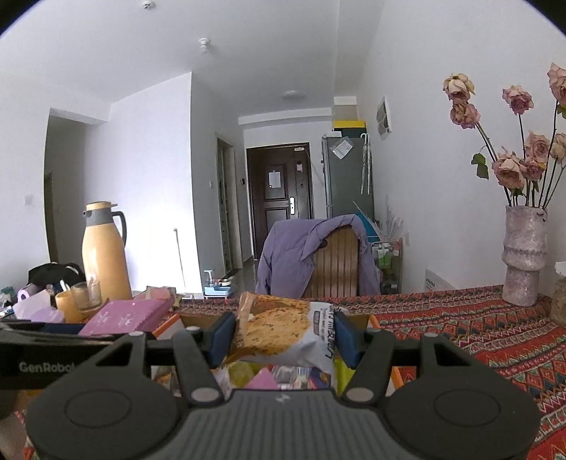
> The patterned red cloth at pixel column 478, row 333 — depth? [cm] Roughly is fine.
39 cm or so.
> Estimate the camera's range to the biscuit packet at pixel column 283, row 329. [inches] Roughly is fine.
Its depth is about 5 in.
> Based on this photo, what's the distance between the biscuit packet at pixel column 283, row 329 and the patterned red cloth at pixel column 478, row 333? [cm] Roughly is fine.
Around 47 cm.
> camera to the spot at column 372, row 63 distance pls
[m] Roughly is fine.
The depth is 1.98 m.
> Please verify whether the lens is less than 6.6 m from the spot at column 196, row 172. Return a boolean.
true
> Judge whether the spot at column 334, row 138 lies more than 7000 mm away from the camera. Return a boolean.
false
